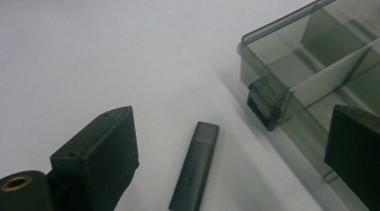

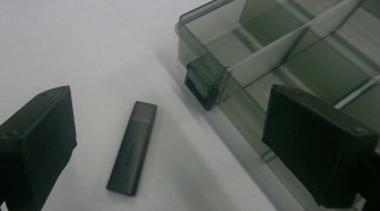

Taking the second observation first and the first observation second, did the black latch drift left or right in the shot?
right
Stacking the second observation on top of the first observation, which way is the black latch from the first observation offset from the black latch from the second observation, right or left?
right
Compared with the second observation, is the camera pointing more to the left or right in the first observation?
left
